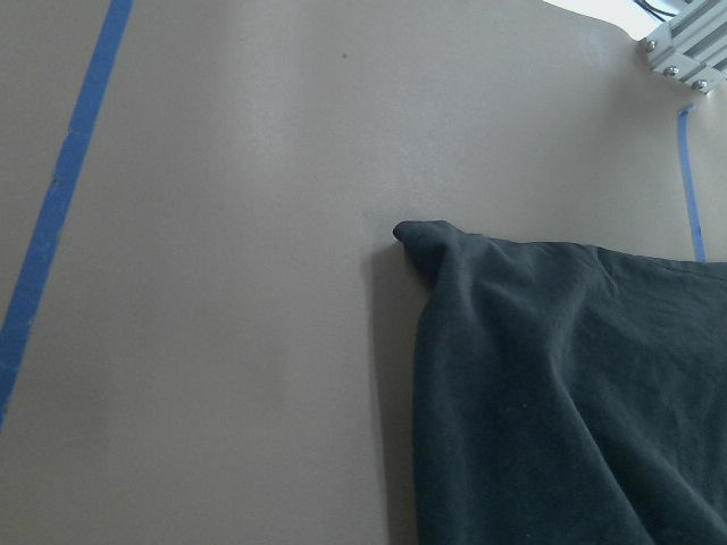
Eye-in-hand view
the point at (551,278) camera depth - 0.304 m
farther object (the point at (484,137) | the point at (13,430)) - The point at (484,137)
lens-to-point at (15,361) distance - 0.205 m
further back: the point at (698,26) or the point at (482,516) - The point at (698,26)
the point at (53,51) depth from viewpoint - 0.248 m
